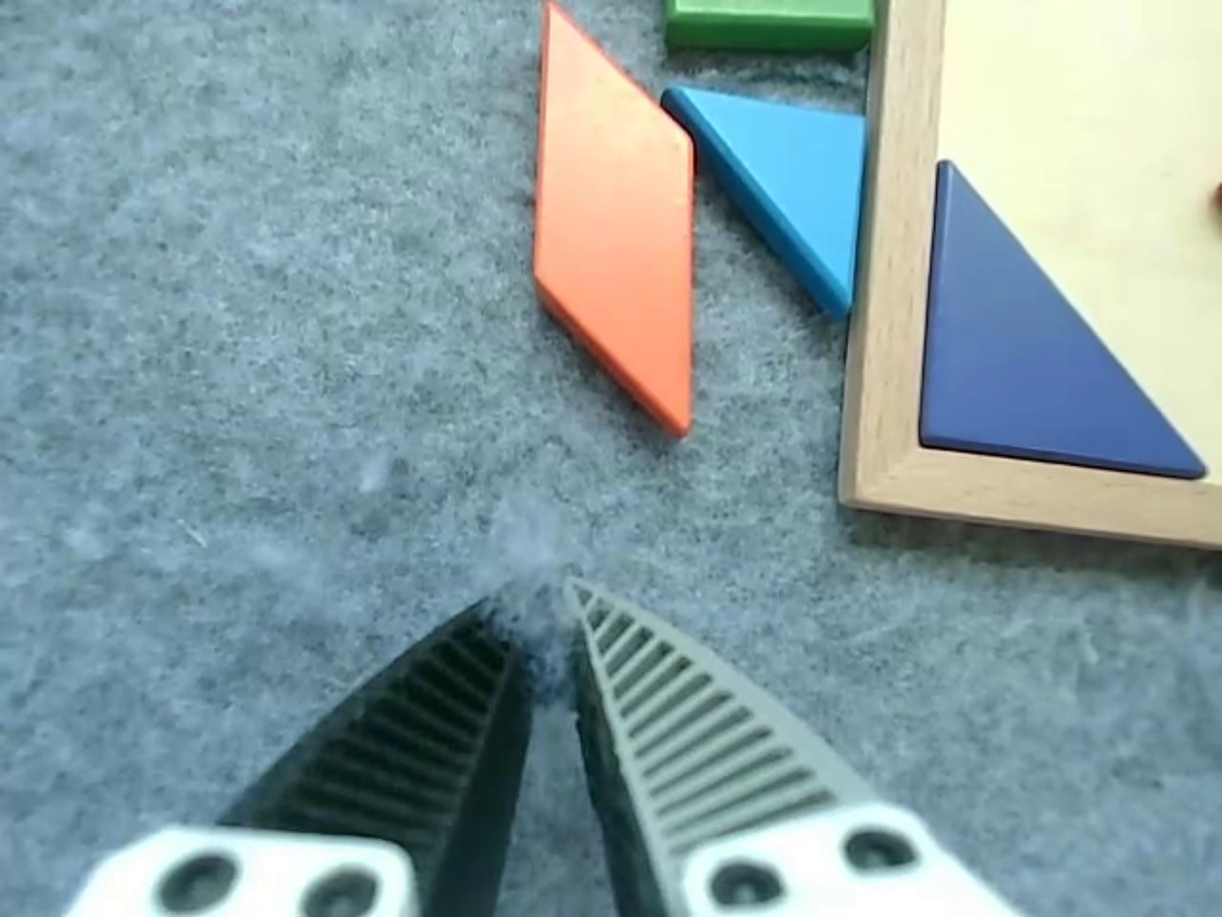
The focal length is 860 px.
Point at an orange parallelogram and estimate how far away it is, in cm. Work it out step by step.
Location: (615, 213)
Endpoints: (533, 218), (694, 218)
Size in the image = 694 - 533 = 161 px
Physical size ≈ 2.5 cm
Depth = focal length * physical size / size in the image = 860 * 2.5 / 161 = 13.4 cm
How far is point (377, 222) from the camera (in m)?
0.144
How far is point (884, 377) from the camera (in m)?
0.134
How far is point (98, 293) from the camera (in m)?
0.140
